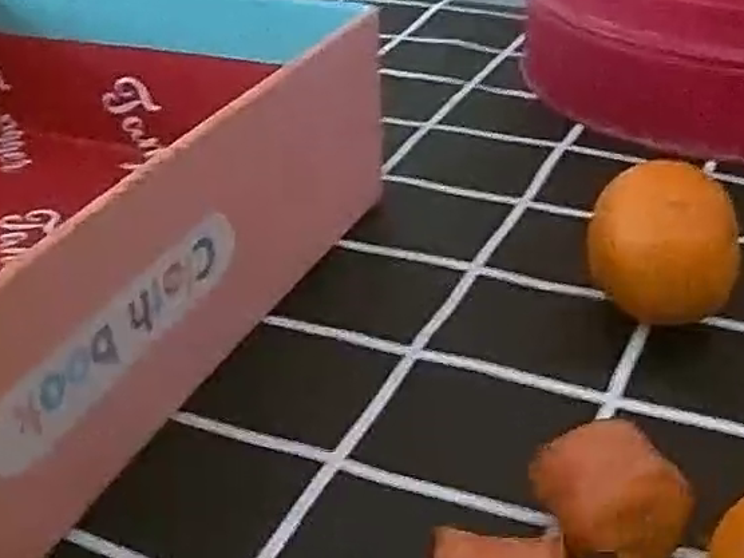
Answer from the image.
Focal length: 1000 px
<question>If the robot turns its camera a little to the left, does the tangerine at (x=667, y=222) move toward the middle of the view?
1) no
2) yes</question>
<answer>1</answer>
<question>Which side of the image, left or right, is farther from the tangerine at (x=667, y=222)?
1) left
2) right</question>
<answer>1</answer>
